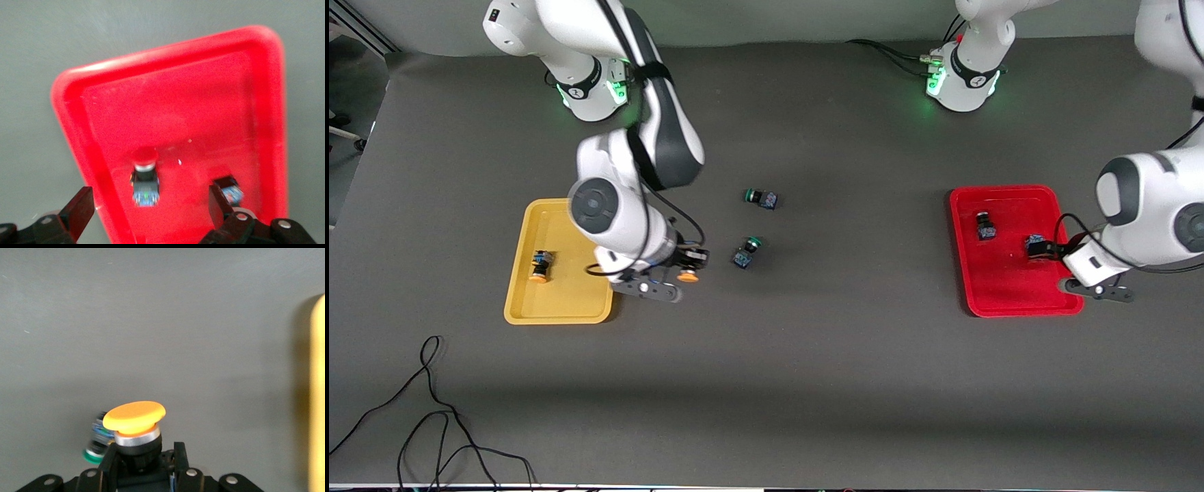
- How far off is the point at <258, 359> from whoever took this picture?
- Looks like 338 mm.
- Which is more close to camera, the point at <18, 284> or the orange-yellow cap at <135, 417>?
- The orange-yellow cap at <135, 417>, by the look of it.
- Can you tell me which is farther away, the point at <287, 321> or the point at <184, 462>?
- The point at <287, 321> is further away.
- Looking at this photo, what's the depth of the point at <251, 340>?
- 332 mm or so.
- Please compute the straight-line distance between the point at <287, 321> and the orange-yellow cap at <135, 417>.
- Roughly 286 mm.
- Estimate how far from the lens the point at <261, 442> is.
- 369 mm.
